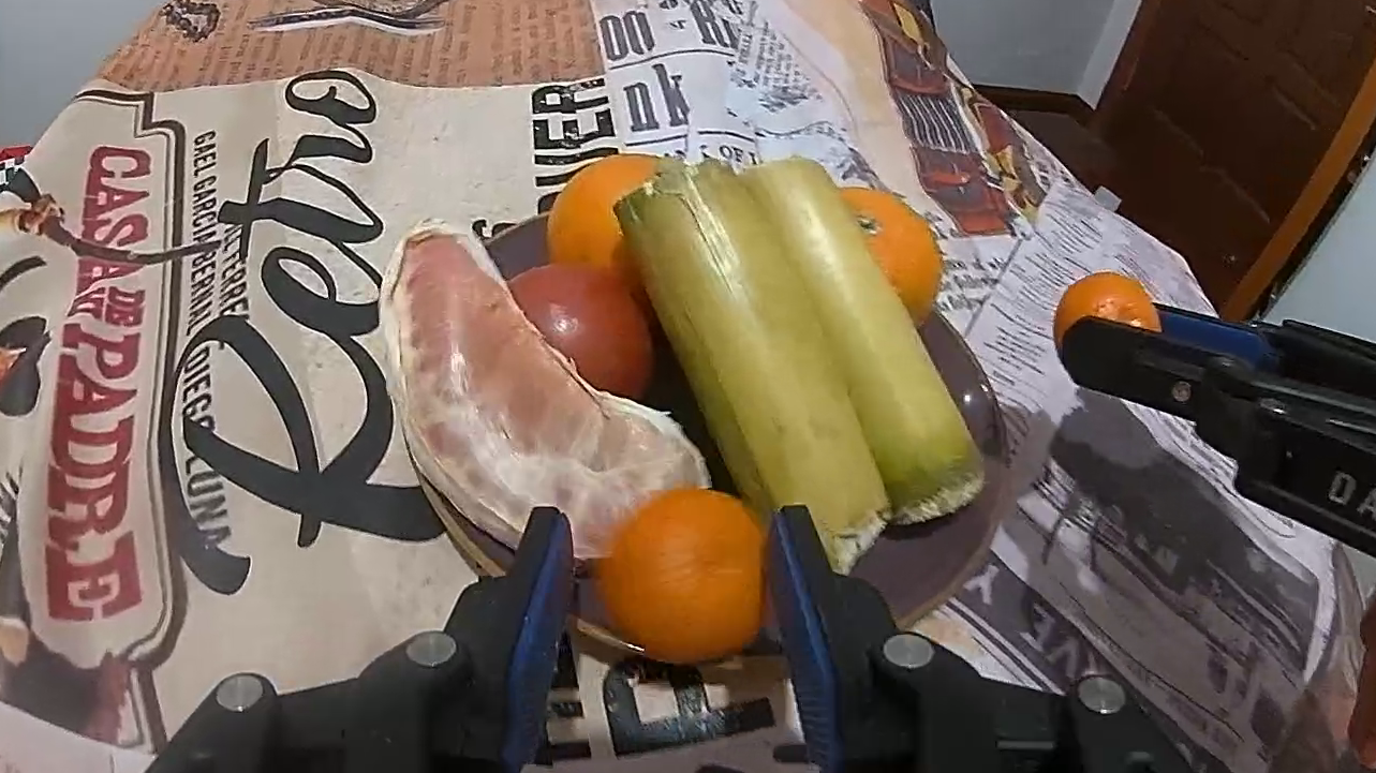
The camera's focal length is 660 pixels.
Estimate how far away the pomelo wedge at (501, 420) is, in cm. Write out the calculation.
Actual size ≈ 4.6 cm
Edges: (436, 491), (563, 354)
Apparent size = sqrt((563 - 436)^2 + (491 - 354)^2) = 187 px
Depth = focal length * actual size / apparent size = 660 * 4.6 / 187 = 16.2 cm
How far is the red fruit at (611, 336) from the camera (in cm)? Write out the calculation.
Actual size ≈ 4.3 cm
Edges: (542, 265), (651, 377)
Apparent size = sqrt((651 - 542)^2 + (377 - 265)^2) = 156 px
Depth = focal length * actual size / apparent size = 660 * 4.3 / 156 = 18.2 cm
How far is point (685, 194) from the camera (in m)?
0.16
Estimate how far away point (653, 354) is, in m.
0.18
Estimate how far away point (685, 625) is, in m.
0.13
